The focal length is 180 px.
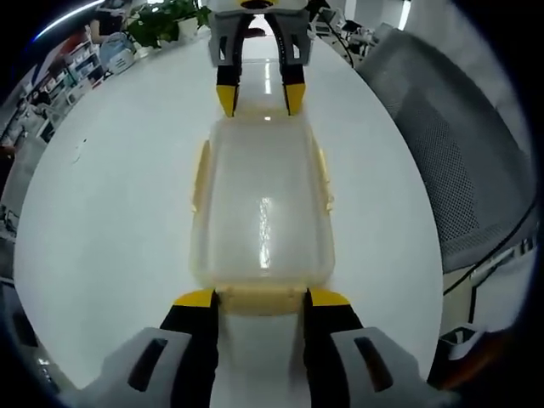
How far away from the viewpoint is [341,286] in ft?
0.41

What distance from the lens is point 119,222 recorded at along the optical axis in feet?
0.47

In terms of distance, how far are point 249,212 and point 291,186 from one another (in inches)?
1.71

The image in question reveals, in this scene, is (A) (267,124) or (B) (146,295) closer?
(B) (146,295)

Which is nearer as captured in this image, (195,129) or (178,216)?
(178,216)

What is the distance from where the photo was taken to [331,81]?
249 mm

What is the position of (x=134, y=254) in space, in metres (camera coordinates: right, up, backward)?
(-0.127, -0.046, -0.132)

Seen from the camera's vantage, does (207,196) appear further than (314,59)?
No

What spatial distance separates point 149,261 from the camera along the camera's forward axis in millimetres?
130

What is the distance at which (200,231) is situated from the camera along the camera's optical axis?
0.463 feet

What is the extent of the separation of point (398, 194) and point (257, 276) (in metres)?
0.17

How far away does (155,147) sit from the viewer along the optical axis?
183 mm

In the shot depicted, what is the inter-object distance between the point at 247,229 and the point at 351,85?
31.1 cm

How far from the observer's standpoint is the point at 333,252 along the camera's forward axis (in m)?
0.14

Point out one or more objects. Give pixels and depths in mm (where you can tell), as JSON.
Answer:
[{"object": "grey chair", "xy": [459, 161]}, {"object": "white table", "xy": [119, 212], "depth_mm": 148}, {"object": "clear plastic food container", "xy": [262, 225]}, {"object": "side latch", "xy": [201, 174], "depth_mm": 159}]

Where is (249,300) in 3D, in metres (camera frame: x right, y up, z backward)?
(-0.013, -0.062, -0.106)

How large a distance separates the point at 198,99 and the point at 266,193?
0.637 feet

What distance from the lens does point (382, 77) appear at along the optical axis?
259 millimetres
